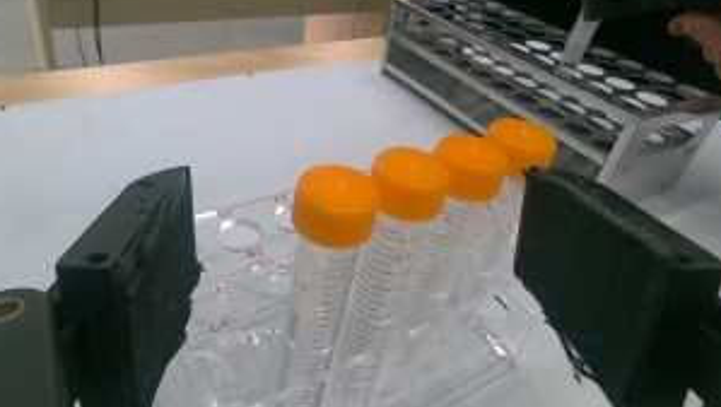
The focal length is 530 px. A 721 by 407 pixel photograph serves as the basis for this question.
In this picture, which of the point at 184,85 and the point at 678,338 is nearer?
the point at 678,338

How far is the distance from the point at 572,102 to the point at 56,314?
36.4cm

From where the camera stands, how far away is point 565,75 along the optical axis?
0.360 metres

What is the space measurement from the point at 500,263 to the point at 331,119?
252 millimetres

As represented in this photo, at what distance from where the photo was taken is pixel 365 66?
20.41 inches

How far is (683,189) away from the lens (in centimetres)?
41.7

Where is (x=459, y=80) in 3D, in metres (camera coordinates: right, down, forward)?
(0.078, -0.100, 0.432)

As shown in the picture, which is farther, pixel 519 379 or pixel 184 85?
pixel 184 85

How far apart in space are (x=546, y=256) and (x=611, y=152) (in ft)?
0.870

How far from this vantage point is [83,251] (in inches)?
2.64

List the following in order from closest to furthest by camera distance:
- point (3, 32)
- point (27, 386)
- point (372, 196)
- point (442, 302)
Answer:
1. point (27, 386)
2. point (372, 196)
3. point (442, 302)
4. point (3, 32)

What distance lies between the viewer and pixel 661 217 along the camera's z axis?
37.8cm

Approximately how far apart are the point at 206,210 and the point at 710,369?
0.873 ft

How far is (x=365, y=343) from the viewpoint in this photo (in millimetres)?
167

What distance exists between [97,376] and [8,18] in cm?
286.2

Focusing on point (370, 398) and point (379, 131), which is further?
point (379, 131)

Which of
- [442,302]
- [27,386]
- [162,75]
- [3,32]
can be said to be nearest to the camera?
[27,386]

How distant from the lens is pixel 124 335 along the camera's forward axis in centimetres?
6.8

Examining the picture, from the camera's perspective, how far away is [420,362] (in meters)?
0.201

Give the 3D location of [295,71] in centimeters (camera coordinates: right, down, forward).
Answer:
(-6.1, -12.4, 48.3)

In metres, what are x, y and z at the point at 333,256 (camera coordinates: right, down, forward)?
(-0.007, 0.013, 0.127)

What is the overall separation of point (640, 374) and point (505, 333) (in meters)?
0.193

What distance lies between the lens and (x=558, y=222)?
9.7cm
